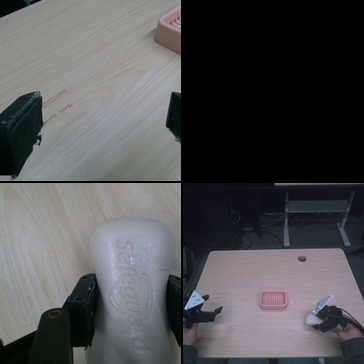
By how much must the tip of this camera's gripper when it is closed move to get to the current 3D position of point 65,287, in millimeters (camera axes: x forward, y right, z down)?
(22, -44, 4)

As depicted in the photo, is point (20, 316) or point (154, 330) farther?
point (20, 316)

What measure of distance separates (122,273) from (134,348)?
0.031 metres

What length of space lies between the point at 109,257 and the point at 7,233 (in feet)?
0.347

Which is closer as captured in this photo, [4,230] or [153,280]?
[153,280]

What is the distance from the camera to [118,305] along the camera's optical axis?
2.68 inches

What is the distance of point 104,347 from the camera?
6.8cm

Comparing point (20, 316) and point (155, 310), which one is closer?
point (155, 310)

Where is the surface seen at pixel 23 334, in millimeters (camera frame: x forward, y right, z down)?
(132, -50, 46)

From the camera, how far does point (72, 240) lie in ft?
0.448

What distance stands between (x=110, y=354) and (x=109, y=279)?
0.031 metres

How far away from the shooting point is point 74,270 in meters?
0.133

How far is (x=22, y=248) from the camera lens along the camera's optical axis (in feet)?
0.460

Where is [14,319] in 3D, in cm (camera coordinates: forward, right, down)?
(13.4, -5.7, 3.5)

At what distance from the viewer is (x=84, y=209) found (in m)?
0.139

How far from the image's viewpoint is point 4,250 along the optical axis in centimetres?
14.2

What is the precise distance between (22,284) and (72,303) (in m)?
0.085

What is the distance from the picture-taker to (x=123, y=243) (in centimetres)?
7.2

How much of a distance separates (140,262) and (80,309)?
0.032 metres

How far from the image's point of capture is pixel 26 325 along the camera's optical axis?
0.434ft

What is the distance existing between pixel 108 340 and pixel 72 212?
0.358 ft

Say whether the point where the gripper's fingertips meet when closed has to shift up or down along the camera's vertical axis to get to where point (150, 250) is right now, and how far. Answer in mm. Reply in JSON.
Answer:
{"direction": "up", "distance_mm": 17}

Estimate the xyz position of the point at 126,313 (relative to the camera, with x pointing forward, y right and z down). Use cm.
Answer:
(6.6, 1.5, 1.6)

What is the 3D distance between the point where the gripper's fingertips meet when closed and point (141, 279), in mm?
42

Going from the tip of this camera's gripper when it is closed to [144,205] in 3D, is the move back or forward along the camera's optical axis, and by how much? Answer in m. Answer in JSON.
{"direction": "forward", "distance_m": 0.024}
